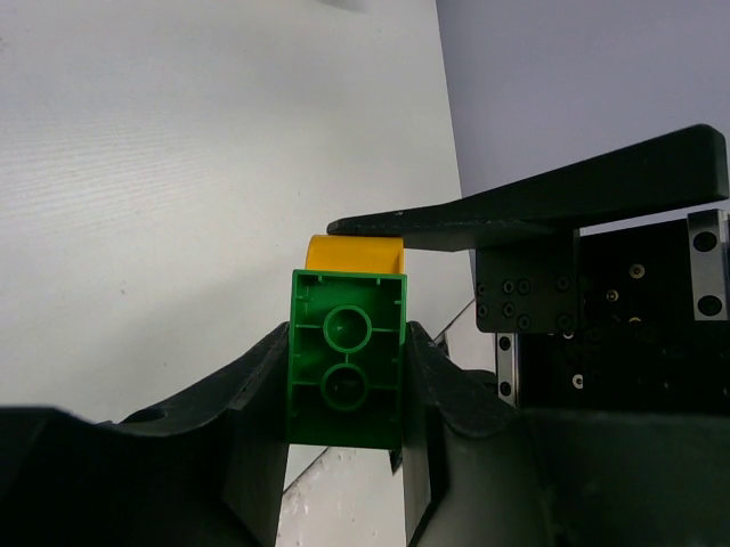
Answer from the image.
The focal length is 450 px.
How much farther from the camera is the point at [72, 271] than the green brick at [345, 389] (centimetres)?
=> 17.1
